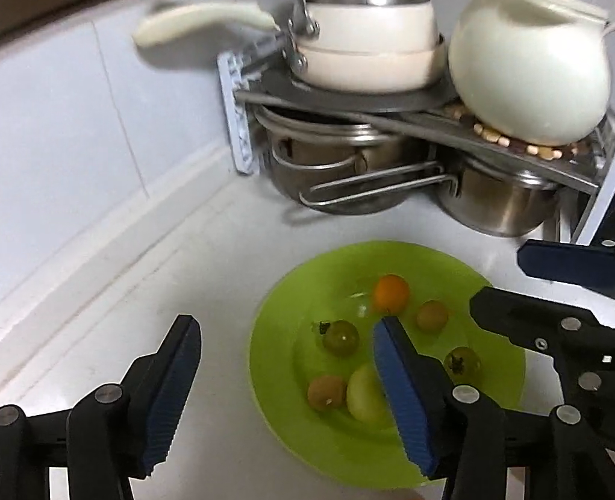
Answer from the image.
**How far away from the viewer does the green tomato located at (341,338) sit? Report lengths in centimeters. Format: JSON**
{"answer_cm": 27.9}

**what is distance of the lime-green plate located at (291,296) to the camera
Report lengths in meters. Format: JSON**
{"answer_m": 0.316}

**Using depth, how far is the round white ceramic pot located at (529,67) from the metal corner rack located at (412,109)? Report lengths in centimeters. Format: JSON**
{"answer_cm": 11.6}

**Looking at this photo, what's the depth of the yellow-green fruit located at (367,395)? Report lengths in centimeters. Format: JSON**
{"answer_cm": 21.9}

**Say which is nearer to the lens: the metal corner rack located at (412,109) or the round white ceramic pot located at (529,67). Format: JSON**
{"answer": "round white ceramic pot"}

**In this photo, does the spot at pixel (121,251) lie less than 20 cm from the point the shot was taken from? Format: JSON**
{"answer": false}

